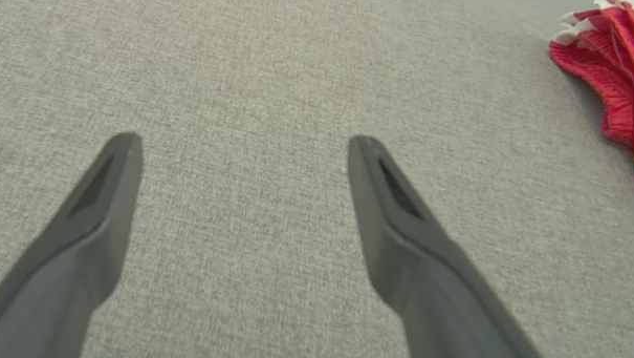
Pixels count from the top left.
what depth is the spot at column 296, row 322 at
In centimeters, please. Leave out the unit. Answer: 17.7
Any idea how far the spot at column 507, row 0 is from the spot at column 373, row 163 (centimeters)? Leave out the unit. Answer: 38.4
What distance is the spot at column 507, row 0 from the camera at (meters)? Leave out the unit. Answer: 0.426
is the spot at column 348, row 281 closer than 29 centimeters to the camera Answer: Yes
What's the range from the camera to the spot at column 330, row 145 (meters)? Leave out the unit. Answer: 0.230
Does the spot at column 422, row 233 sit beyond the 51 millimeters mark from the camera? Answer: Yes
